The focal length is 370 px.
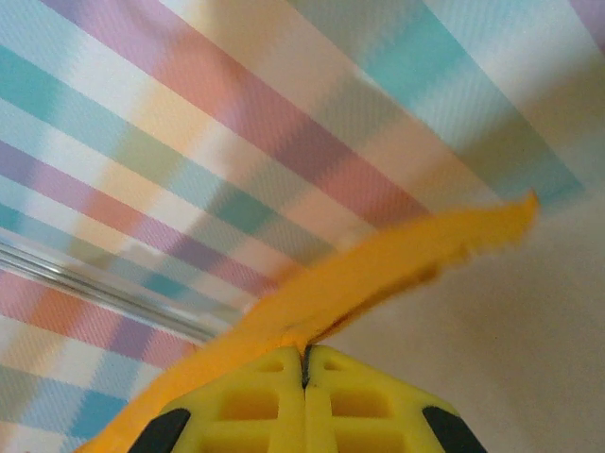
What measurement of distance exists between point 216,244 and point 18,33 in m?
0.418

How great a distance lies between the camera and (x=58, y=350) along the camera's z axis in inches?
30.71

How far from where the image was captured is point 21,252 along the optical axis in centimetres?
80.6

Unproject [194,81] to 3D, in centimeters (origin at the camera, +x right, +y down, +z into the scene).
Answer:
(-12.8, -18.0, 45.5)

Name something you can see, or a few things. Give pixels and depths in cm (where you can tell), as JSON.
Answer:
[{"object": "mustard-orange t-shirt", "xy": [378, 274]}, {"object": "checked wall", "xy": [237, 123], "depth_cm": 49.5}]

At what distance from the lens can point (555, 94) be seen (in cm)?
41.7

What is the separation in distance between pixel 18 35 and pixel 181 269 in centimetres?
48.3

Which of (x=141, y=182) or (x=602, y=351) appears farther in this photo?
(x=141, y=182)

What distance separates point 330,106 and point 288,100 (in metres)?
0.052

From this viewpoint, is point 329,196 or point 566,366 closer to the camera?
point 566,366

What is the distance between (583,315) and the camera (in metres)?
0.423

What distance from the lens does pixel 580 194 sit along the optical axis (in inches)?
19.78

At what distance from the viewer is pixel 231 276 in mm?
790

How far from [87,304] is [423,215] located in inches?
30.15

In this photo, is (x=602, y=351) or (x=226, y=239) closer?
(x=602, y=351)

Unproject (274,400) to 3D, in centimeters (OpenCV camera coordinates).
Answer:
(-0.4, 3.2, 6.9)

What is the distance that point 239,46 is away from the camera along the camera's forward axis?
0.417 meters

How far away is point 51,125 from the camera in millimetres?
531
